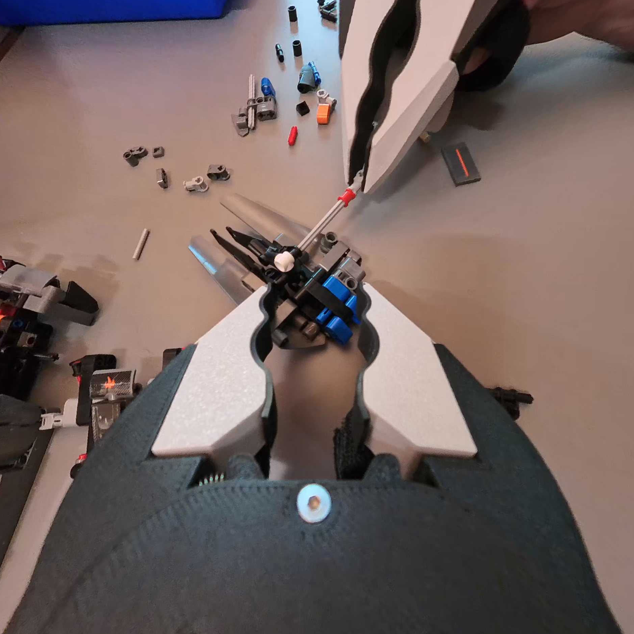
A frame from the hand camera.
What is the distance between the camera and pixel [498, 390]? 0.139 meters
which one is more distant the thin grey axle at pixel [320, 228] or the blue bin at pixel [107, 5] The blue bin
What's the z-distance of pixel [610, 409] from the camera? 0.136 meters
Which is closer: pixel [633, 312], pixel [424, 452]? Pixel [424, 452]
